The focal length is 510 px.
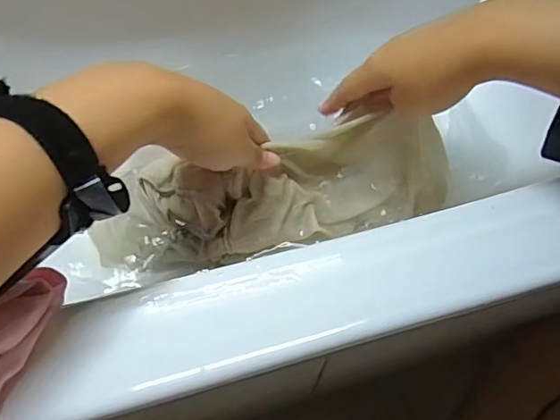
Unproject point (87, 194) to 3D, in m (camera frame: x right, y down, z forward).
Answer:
(-0.086, -0.007, 0.231)

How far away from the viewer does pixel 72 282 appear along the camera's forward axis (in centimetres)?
41.1

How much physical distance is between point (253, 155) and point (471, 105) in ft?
0.795

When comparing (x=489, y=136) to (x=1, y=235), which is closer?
(x=1, y=235)

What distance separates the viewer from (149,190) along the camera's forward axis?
1.345 feet

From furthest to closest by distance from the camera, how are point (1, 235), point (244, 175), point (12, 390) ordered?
1. point (244, 175)
2. point (12, 390)
3. point (1, 235)

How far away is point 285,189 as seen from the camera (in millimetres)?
408

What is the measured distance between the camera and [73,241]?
421 millimetres

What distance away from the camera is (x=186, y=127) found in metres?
0.287

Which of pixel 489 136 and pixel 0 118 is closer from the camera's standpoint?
pixel 0 118

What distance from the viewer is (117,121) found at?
0.246m

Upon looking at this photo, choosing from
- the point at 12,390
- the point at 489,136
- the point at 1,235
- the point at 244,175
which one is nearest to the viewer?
the point at 1,235

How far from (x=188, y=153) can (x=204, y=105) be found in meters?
0.031

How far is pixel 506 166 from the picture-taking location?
43.6 centimetres

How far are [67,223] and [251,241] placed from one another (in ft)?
0.597

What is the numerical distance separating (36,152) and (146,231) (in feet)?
0.647

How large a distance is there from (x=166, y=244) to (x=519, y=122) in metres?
0.321

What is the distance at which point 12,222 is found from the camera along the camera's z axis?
21.2 cm

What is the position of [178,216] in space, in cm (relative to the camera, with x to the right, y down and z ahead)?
(-8.1, 0.5, 41.1)

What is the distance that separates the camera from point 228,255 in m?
0.396

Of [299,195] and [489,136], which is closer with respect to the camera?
[299,195]

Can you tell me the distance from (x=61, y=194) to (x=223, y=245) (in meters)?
0.182

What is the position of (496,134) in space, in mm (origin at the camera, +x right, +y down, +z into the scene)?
(197, -69, 456)
